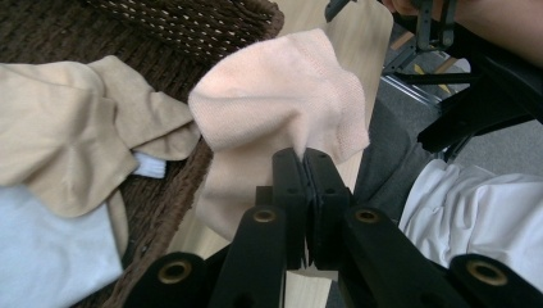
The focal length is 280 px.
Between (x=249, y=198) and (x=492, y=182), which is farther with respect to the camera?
(x=492, y=182)

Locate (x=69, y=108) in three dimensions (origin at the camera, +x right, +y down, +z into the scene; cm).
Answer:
(-14.6, -3.3, 20.0)

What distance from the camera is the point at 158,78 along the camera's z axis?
278mm

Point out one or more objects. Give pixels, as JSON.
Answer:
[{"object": "peach sock", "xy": [282, 96]}]

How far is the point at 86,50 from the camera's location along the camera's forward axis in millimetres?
262

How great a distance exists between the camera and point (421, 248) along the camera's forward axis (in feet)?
1.166

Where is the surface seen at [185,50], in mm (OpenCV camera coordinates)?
(-89, -106, 285)

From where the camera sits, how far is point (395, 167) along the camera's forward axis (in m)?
0.436

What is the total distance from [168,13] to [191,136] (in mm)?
111

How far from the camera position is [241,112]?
0.361 feet

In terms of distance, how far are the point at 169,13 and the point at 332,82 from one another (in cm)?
18.4

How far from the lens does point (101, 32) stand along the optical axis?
0.892ft

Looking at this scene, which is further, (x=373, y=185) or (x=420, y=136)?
(x=420, y=136)

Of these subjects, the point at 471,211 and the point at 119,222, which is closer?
the point at 119,222

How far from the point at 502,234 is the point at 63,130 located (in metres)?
0.447

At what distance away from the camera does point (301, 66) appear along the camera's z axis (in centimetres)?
13.8

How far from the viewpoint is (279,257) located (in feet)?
0.190

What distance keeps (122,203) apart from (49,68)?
0.118 m
